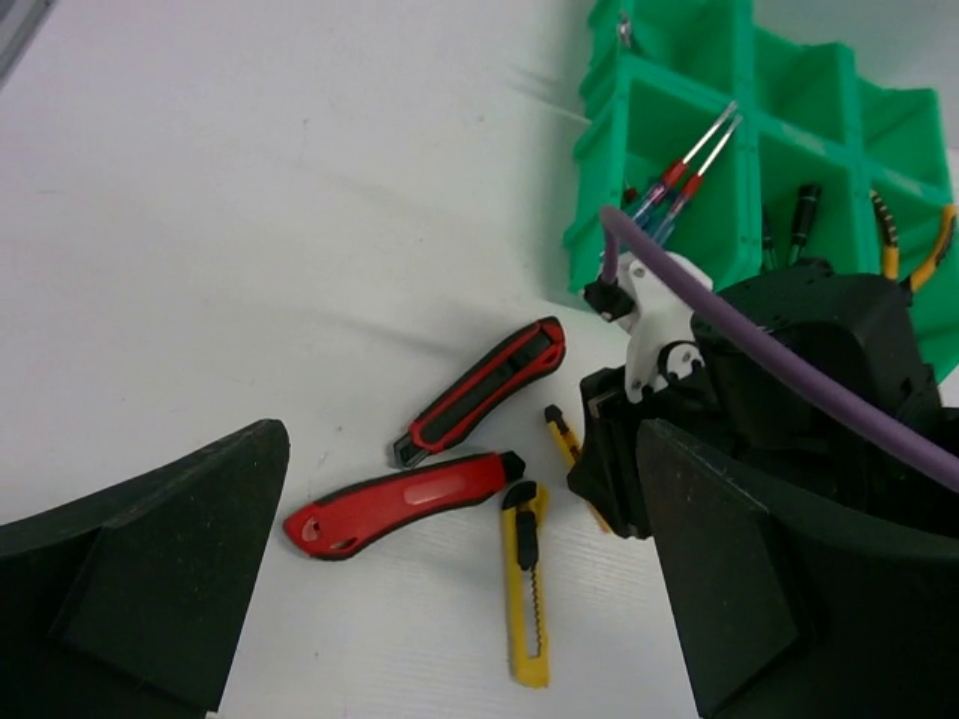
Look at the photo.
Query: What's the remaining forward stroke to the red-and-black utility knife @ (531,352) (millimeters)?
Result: 187 mm
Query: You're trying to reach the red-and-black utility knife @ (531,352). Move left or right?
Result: right
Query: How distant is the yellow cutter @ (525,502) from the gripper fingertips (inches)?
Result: 10.1 in
